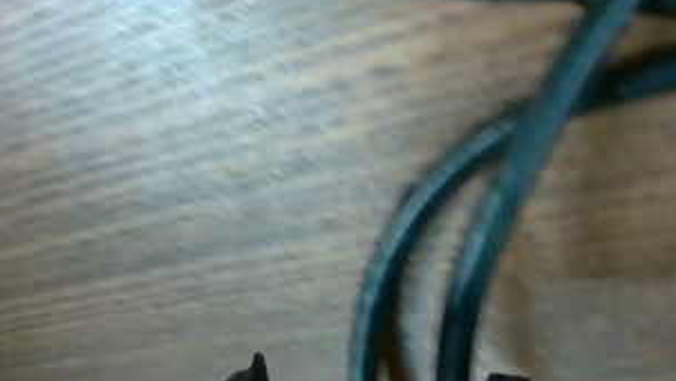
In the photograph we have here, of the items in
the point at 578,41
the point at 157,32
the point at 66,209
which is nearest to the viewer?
the point at 578,41

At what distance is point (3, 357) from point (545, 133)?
0.13 m

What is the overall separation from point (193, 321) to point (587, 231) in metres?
0.08

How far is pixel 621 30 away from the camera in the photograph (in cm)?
9.4

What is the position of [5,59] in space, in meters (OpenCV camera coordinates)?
(-0.065, -0.026, 0.145)

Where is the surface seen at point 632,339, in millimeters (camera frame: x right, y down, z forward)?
(45, 23, 110)

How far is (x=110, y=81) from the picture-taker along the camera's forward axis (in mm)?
136

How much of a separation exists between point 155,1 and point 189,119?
2.2cm

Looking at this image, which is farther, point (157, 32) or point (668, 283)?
point (157, 32)

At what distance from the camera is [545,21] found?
10.2 centimetres

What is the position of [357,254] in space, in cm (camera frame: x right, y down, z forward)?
(0.4, 1.1, 12.6)

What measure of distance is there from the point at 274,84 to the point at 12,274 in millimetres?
80

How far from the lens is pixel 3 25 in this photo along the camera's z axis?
0.14 m

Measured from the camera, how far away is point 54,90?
143 mm

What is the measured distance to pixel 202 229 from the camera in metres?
0.14

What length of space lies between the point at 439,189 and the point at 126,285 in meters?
0.07

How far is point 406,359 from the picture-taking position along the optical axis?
12.8cm

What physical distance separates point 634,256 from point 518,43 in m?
0.04

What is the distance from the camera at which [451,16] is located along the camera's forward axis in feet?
0.35

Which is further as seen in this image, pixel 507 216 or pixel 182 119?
pixel 182 119

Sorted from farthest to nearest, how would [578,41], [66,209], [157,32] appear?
[66,209] > [157,32] > [578,41]

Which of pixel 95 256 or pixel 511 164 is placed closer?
pixel 511 164

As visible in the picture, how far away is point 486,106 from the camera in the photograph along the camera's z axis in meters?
0.11
